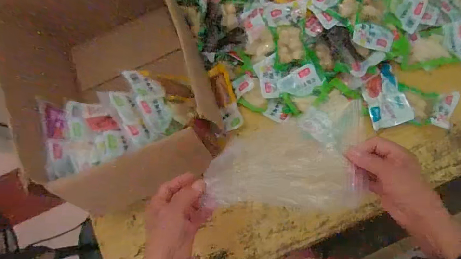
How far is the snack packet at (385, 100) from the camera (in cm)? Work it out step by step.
Edges: (379, 64), (400, 125)
Real size ≈ 12.7 cm
Size in pixels = sqrt((400 - 379)^2 + (125 - 64)^2) = 65 px
Focal length ≈ 300 px
Distance = focal length * real size / size in pixels = 300 * 12.7 / 65 = 58.6 cm
